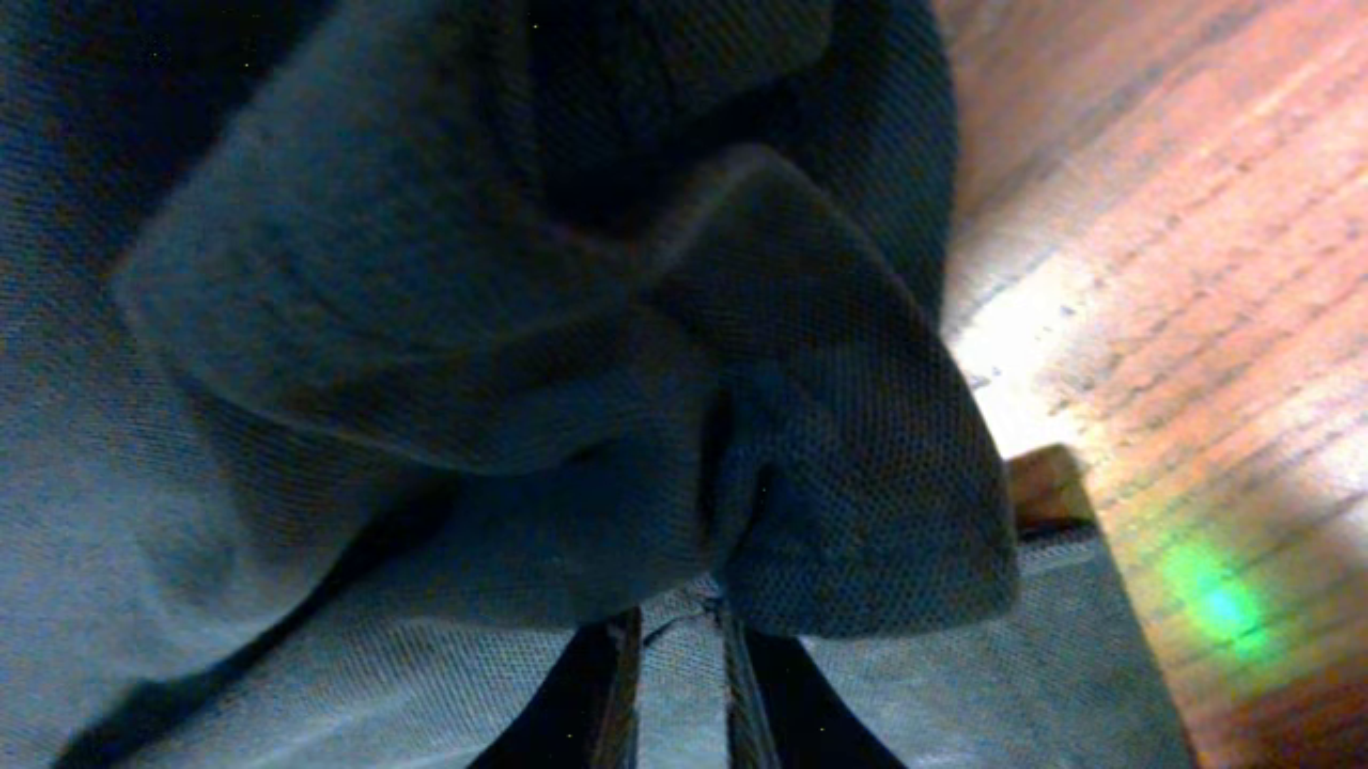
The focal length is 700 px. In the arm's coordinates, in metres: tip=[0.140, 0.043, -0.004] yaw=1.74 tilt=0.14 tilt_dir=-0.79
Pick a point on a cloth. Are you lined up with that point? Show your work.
Cloth: pixel (477, 364)
Going straight down, the gripper lands at: (679, 617)
Offset right in the image: about -0.021 m
Offset up in the image: about 0.041 m
Image right, in the arm's axes = (cos(yaw), sin(yaw)) = (cos(1.74), sin(1.74)) = (-0.168, 0.986)
Image up, in the arm's axes = (-sin(yaw), cos(yaw)) = (-0.986, -0.168)
Move = offset right * image right + offset up * image up = -0.021 * (-0.168, 0.986) + 0.041 * (-0.986, -0.168) = (-0.037, -0.028) m
Goal = tip + move = (0.140, 0.043) + (-0.037, -0.028) = (0.103, 0.015) m
Distance to move = sqrt((-0.037)^2 + (-0.028)^2) = 0.046 m
Lined up (within 0.02 m)? 0.046 >= 0.02, so no
